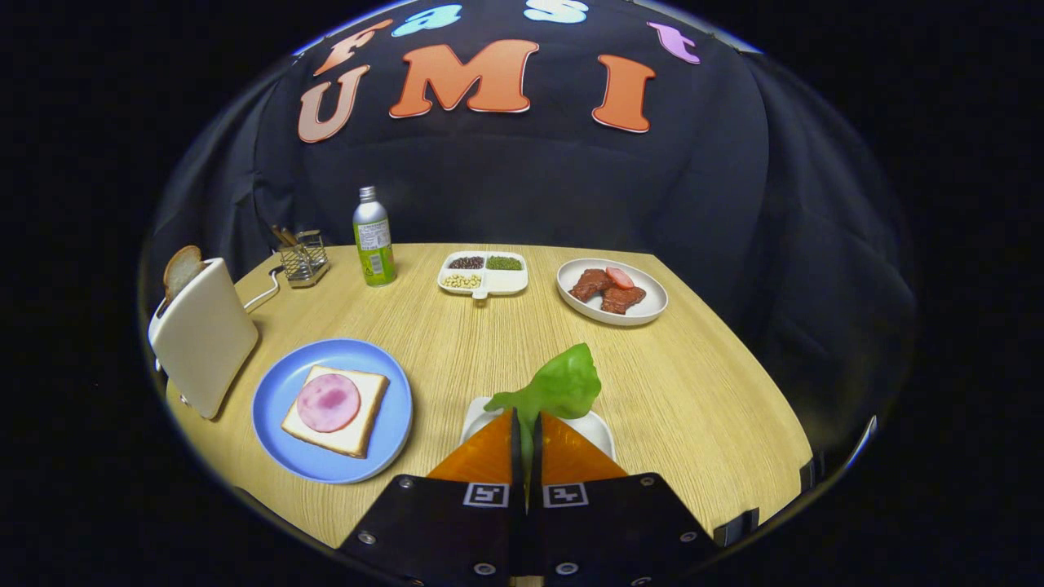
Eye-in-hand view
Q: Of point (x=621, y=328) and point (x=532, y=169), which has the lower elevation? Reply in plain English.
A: The one that's lower is point (x=621, y=328).
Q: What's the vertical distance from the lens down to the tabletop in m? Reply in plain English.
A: The camera is 0.250 metres above the tabletop.
